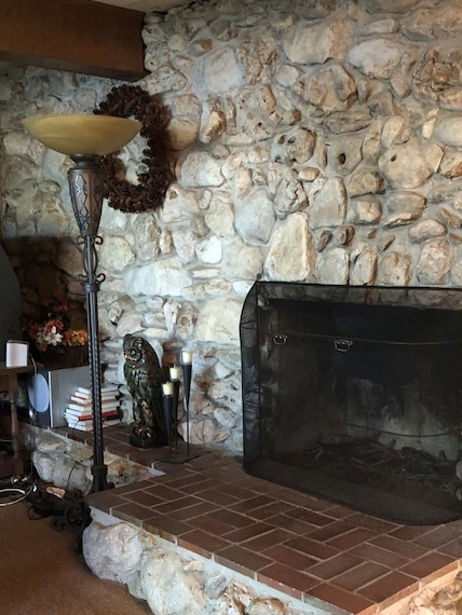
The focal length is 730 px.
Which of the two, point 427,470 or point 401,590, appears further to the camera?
point 427,470

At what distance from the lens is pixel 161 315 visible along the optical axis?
350 cm

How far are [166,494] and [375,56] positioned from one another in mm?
1740

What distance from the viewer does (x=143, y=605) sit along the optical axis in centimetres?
251

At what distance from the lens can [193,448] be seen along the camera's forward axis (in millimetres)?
3258

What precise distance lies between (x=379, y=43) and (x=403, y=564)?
5.60ft

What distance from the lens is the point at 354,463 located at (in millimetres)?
2689

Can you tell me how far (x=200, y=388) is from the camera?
3.31 metres

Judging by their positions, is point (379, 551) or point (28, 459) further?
point (28, 459)

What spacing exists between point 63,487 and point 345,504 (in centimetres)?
162

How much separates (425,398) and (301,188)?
3.04 feet

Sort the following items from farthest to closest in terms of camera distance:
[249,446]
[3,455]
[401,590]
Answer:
[3,455] → [249,446] → [401,590]

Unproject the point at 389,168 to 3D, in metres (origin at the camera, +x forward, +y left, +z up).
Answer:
(2.53, -0.54, 0.48)

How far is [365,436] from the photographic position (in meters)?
2.65

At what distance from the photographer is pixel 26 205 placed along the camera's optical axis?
4344mm

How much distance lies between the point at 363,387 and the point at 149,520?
0.89 meters

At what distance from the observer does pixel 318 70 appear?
2727 mm

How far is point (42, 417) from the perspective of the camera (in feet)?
12.4

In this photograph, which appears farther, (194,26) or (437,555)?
(194,26)

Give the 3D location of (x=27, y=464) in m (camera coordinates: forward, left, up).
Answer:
(3.91, 1.08, -0.84)

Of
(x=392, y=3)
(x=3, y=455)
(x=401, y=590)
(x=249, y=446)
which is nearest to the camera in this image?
(x=401, y=590)

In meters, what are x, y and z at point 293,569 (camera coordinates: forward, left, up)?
(2.10, -0.18, -0.76)

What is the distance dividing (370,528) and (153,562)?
0.74 metres
